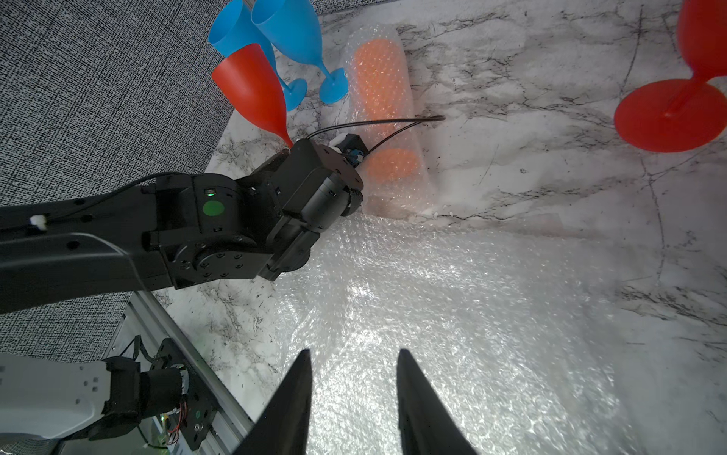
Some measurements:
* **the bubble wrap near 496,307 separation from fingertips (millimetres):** 231
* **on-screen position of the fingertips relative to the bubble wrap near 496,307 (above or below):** below
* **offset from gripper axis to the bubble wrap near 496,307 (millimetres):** right by 148, then down by 108
